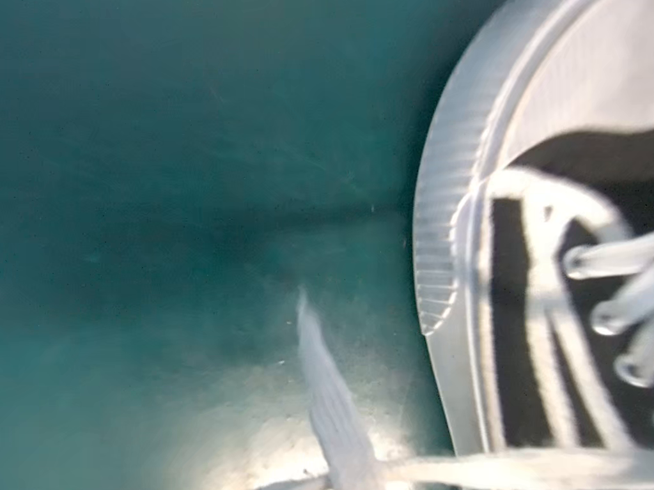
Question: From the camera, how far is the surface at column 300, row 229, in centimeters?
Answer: It's 15.7cm away.

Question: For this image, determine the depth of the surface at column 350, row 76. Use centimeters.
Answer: Depth: 15.9cm.

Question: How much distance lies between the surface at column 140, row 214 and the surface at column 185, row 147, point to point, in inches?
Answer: Close to 1.1in.

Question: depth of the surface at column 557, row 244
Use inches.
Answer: 5.3in, roughly.

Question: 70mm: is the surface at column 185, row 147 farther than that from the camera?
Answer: Yes.

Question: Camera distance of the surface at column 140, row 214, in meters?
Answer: I'd estimate 0.144m.

